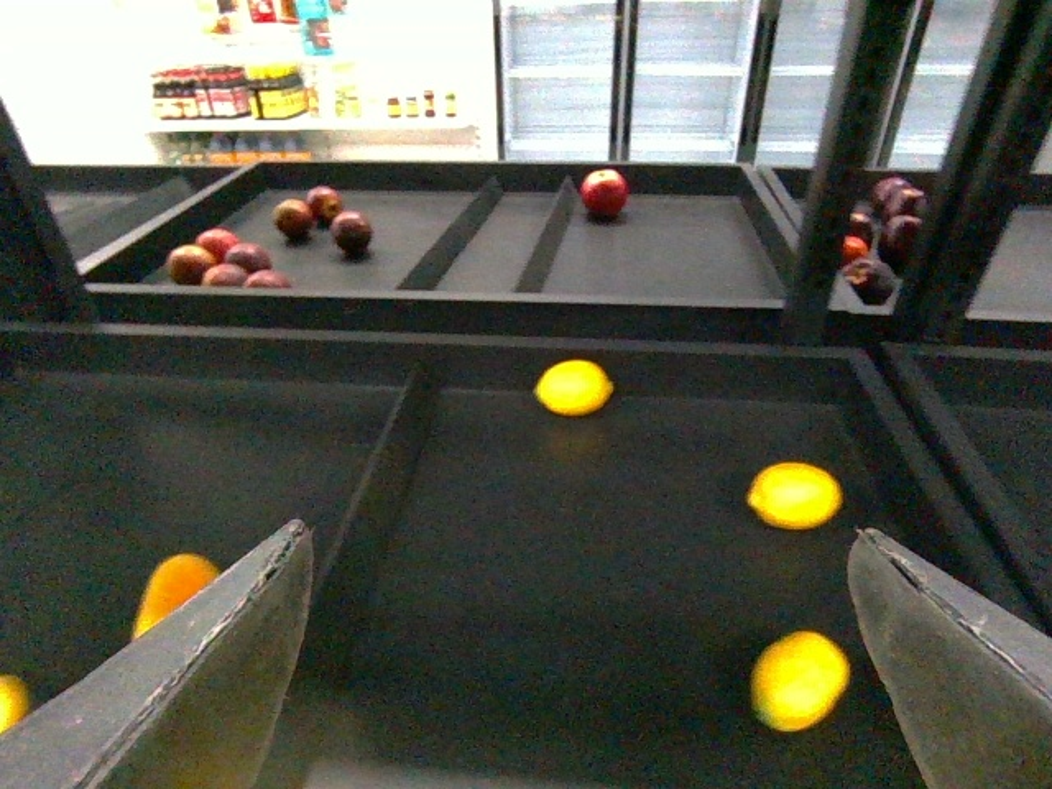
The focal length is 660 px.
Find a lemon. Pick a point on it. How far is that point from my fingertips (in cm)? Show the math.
Where the fingertips would meet: at (578, 549), depth ≈ 10.0 cm
Lemon: at (791, 493), depth ≈ 64.1 cm
Ahead = object depth - fingertip depth = 64.1 - 10.0 = 54.1 cm
Right of the fingertips ≈ 25.2 cm
Down from the fingertips ≈ 6.7 cm
Distance = sqrt(ahead^2 + right^2 + down^2) = sqrt(54.1^2 + 25.2^2 + 6.7^2) = 60.1 cm
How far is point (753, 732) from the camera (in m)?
0.488
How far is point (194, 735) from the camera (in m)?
0.071
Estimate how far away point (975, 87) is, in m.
0.697
